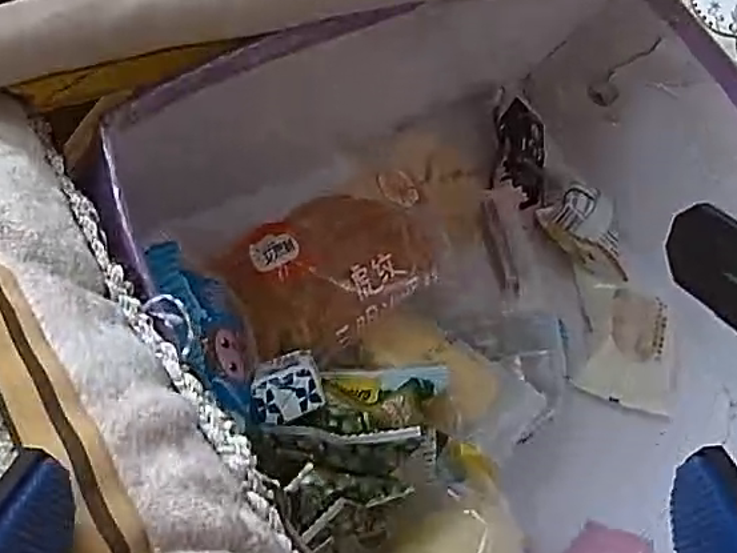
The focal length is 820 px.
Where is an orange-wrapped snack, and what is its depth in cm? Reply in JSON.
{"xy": [340, 261], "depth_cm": 30.7}
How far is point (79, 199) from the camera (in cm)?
19.6
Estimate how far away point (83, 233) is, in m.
0.18
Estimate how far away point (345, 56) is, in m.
0.30
